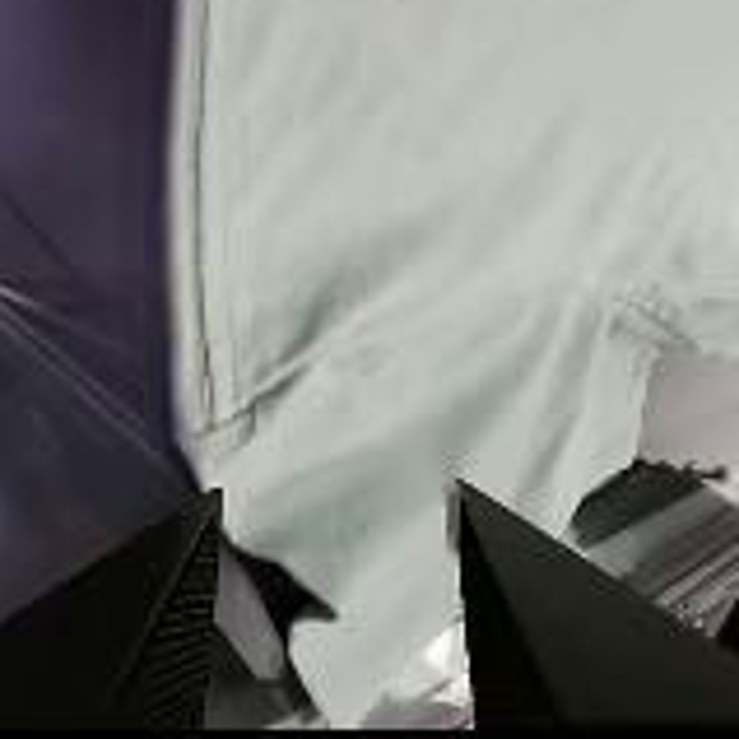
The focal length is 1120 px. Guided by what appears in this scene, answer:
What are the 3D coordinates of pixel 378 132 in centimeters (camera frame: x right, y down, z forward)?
(0.2, -5.1, 23.9)

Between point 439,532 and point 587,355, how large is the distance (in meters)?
0.08

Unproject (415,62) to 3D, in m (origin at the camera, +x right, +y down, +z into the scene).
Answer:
(0.010, -0.065, 0.235)

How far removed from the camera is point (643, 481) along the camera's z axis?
0.53 metres

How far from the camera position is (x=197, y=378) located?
233mm

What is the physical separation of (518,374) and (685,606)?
38.9cm

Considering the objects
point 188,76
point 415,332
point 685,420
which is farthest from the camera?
point 685,420

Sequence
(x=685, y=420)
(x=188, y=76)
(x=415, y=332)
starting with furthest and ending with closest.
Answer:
(x=685, y=420) → (x=415, y=332) → (x=188, y=76)

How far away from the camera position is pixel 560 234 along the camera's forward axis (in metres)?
0.33

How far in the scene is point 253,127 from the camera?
208mm

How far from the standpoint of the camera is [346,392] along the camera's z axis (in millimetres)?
281

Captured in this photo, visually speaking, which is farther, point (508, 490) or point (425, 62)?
point (508, 490)

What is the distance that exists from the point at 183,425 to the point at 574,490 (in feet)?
0.70

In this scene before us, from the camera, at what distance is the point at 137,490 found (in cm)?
23.8

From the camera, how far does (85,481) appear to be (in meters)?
0.22

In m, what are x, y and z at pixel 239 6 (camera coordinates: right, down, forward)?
(-0.022, -0.062, 0.189)

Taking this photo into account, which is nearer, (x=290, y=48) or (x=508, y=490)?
(x=290, y=48)

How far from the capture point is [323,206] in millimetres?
239

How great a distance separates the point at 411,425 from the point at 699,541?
1.388 ft

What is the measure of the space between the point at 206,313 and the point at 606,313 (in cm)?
18.2

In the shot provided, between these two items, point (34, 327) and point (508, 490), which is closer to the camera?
point (34, 327)

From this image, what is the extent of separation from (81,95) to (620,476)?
1.231 ft

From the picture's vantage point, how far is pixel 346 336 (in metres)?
0.27
